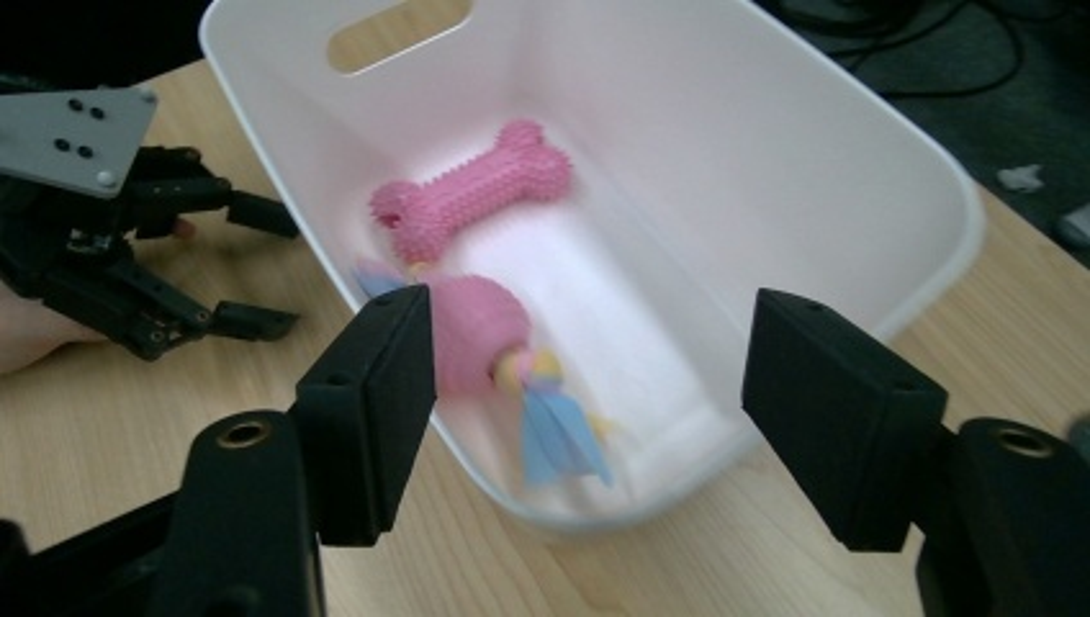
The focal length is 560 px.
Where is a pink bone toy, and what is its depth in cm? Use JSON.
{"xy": [469, 194], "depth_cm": 32.1}
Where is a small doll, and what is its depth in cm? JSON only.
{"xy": [515, 374], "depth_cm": 27.4}
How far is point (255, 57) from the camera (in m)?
0.24
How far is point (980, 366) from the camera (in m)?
0.30
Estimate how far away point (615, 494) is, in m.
0.27
